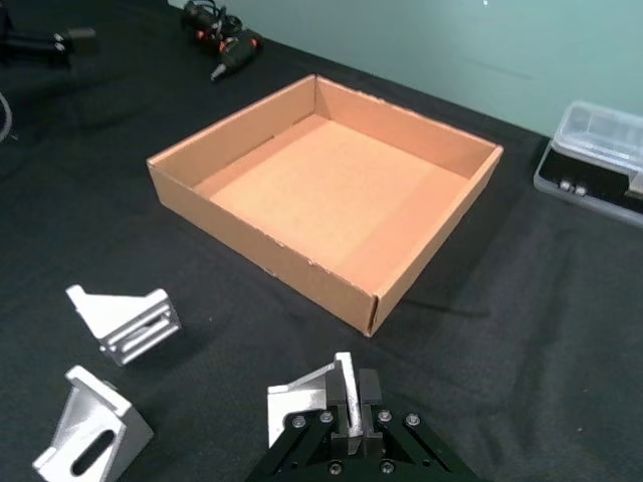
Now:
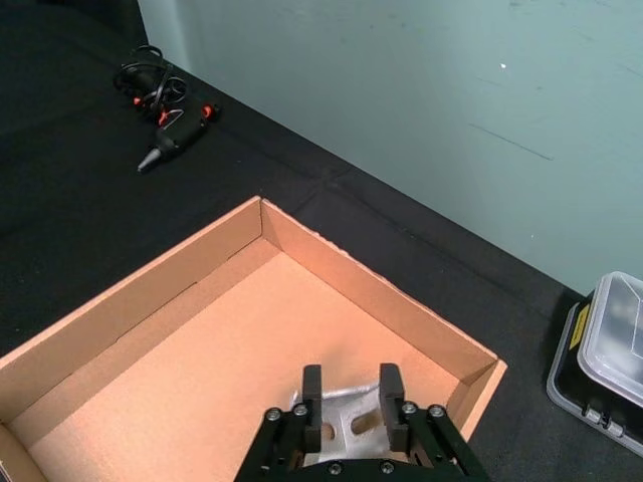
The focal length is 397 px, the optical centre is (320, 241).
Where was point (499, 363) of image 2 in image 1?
[497, 148]
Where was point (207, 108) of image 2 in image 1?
[253, 41]
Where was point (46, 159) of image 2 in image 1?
[138, 77]
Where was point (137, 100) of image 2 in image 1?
[201, 34]
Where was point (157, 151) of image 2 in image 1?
[223, 65]
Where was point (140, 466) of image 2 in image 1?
[263, 219]
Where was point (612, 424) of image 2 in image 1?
[578, 188]
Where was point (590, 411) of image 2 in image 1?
[563, 182]
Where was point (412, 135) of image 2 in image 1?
[412, 78]
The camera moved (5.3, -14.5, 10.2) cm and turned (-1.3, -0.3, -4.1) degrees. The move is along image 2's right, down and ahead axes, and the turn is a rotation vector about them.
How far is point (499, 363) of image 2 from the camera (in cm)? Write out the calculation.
Match in image 1: (497, 148)
Lens distortion: small
With the camera's turn undone = (497, 148) rotated by (1.3, 0.3, 4.1) degrees = (507, 151)
Disparity in y = 151 - 363 = -212 px
Pixels from centre = 151 - 241 = -90 px
Depth = (focal length * move down - pixels from centre * move ahead) / disparity = (397 * (-14.5) - (-90) * 10.2) / (-212) = (-5756.5 - (-918)) / (-212) = -4838.5 / (-212) = 22.8 cm
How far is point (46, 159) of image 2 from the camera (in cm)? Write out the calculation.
Match in image 1: (138, 77)
Lens distortion: small
With the camera's turn undone = (138, 77) rotated by (1.3, 0.3, 4.1) degrees = (151, 54)
Disparity in x = 151 - 46 = 105 px
Pixels from centre = 151 - 320 = -169 px
Depth = (focal length * move right - pixels from centre * move ahead) / disparity = (397 * 5.3 - (-169) * 10.2) / 105 = (2104.1 - (-1723.8)) / 105 = 3827.9 / 105 = 36.5 cm
